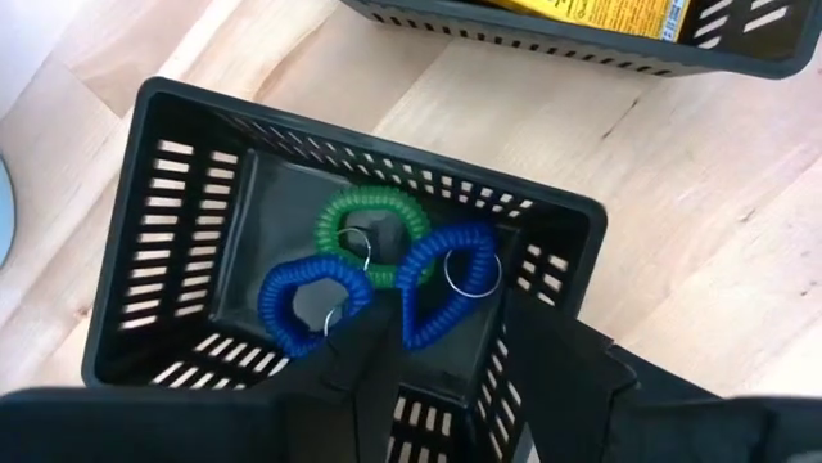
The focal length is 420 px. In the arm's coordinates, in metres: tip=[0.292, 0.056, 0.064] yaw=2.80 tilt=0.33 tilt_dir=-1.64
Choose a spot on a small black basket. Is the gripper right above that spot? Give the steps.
Small black basket: at (235, 166)
Going straight down, the gripper lands at: (454, 275)
Gap right in the picture ≈ -0.094 m
Gap up in the picture ≈ 0.047 m
Picture right, in the arm's axes = (cos(yaw), sin(yaw)) = (cos(2.80), sin(2.80)) = (-0.942, 0.335)
Picture up, in the arm's axes = (-sin(yaw), cos(yaw)) = (-0.335, -0.942)
Move = gap right × picture right + gap up × picture up = -0.094 × (-0.942, 0.335) + 0.047 × (-0.335, -0.942) = (0.073, -0.076) m
New position = tip + move = (0.292, 0.056) + (0.073, -0.076) = (0.365, -0.020) m
Distance to move = √(0.073² + (-0.076)²) = 0.105 m
Lined up (within 0.02 m)? 0.105 ≥ 0.02, so no
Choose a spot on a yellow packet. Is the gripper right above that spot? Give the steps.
Yellow packet: at (649, 18)
Going straight down, the gripper lands at: (454, 275)
Gap right in the picture ≈ 0.071 m
Gap up in the picture ≈ 0.095 m
Picture right, in the arm's axes = (cos(yaw), sin(yaw)) = (cos(2.80), sin(2.80)) = (-0.942, 0.335)
Picture up, in the arm's axes = (-sin(yaw), cos(yaw)) = (-0.335, -0.942)
Move = gap right × picture right + gap up × picture up = 0.071 × (-0.942, 0.335) + 0.095 × (-0.335, -0.942) = (-0.099, -0.066) m
New position = tip + move = (0.292, 0.056) + (-0.099, -0.066) = (0.193, -0.010) m
Distance to move = √((-0.099)² + (-0.066)²) = 0.119 m
Lined up (within 0.02 m)? 0.119 ≥ 0.02, so no
